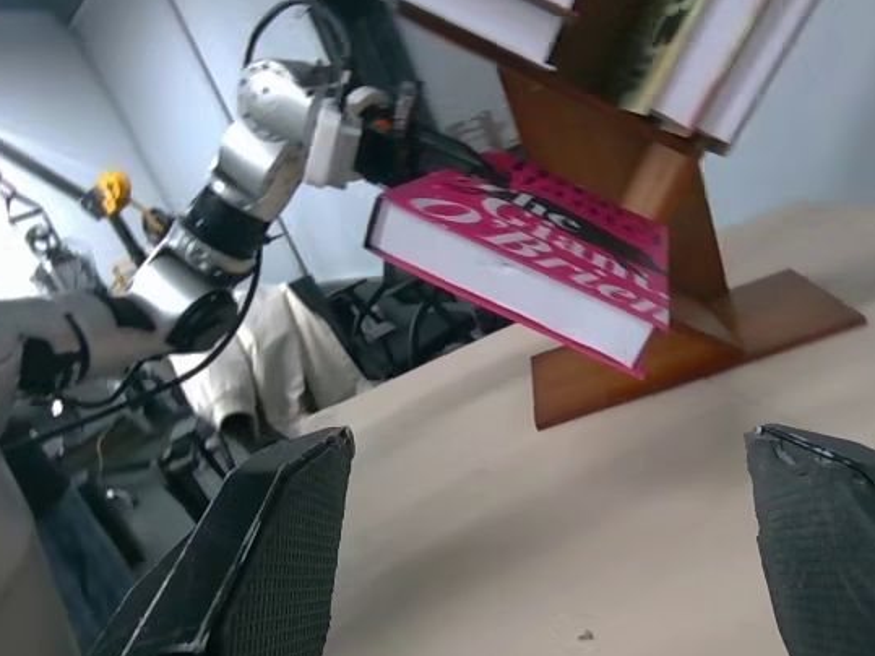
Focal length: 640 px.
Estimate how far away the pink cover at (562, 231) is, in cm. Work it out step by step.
Physical span: about 15.9 cm
Edges: (435, 172), (668, 280)
Apparent span = sqrt((668 - 435)^2 + (280 - 172)^2) = 257 px
Depth = focal length * physical span / apparent span = 640 * 15.9 / 257 = 39.6 cm
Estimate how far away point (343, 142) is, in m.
0.435
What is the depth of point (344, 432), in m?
0.102
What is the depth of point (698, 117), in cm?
41.0
